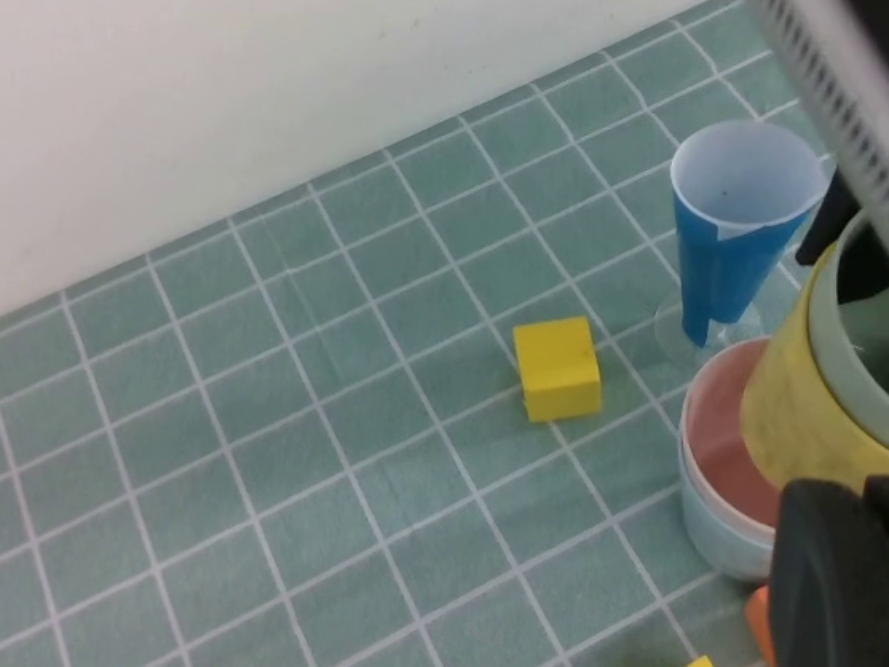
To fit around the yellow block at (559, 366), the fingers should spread 3 centimetres.
